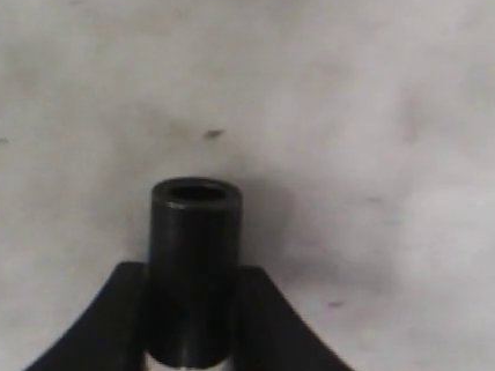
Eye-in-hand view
the short black metal sleeve width, estimated (centimetres): 1.6
the short black metal sleeve end-to-end length (centimetres): 3.6
camera-to-short black metal sleeve distance (centimetres): 10.1
